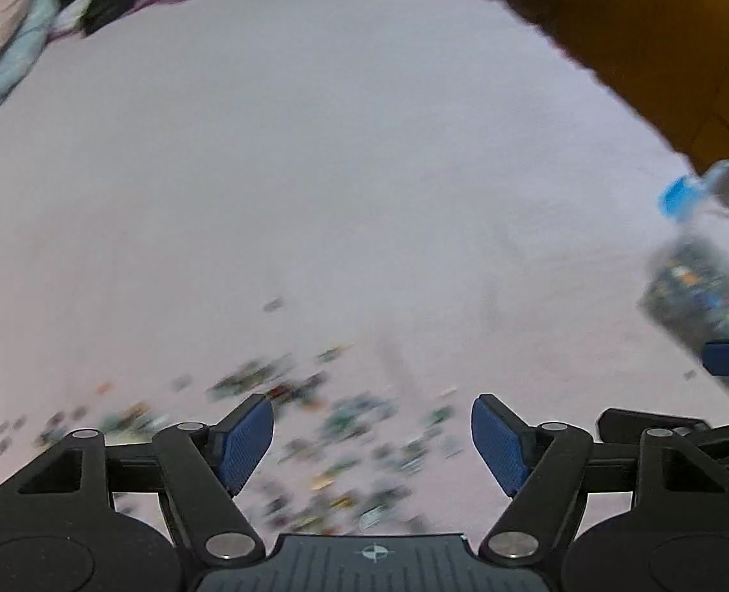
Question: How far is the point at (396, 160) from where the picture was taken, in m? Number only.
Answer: 0.591

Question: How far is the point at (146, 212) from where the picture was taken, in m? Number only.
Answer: 0.536

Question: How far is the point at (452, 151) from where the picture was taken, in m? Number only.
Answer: 0.608

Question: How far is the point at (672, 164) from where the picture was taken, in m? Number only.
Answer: 0.628

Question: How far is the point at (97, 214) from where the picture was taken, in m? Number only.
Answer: 0.540

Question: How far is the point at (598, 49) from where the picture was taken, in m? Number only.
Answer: 1.554

